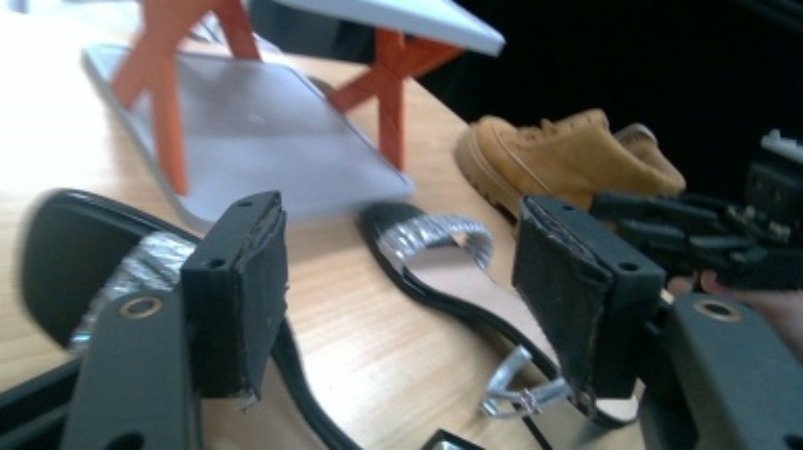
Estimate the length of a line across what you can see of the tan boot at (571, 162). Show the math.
Actual span ≈ 21.3 cm
Opposite edges: (462, 170), (664, 157)
Span in pixels = √((664 - 462)² + (170 - 157)²) = 202 px
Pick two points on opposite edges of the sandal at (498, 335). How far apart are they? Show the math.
Actual span ≈ 23.2 cm
Opposite edges: (382, 203), (591, 441)
Span in pixels = √((591 - 382)² + (441 - 203)²) = 317 px
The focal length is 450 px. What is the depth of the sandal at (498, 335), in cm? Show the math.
Depth = focal length · actual span / span in pixels = 450 · 23.2 / 317 = 32.9 cm
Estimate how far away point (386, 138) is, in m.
0.481
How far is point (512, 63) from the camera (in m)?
1.437
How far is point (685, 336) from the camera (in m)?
0.065
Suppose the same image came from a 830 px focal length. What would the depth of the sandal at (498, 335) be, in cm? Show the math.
Depth = focal length · actual span / span in pixels = 830 · 23.2 / 317 = 60.7 cm
